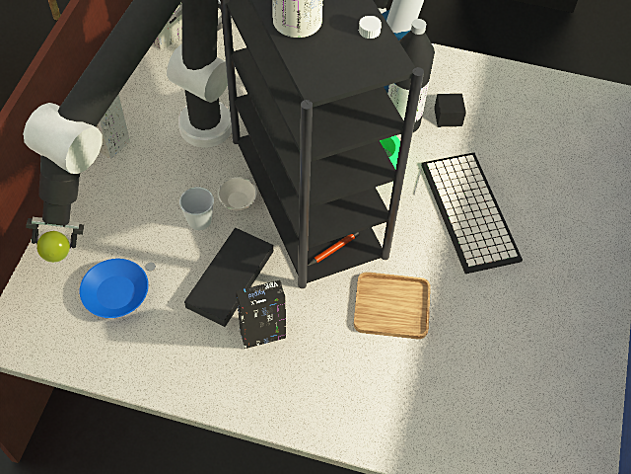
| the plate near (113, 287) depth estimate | 1.79 meters |
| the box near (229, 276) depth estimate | 1.78 meters |
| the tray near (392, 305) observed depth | 1.78 meters |
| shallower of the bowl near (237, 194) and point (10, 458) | the bowl near (237, 194) |
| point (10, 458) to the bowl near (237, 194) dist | 1.00 meters |
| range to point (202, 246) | 1.85 meters |
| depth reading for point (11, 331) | 1.73 meters |
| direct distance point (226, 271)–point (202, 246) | 0.10 meters |
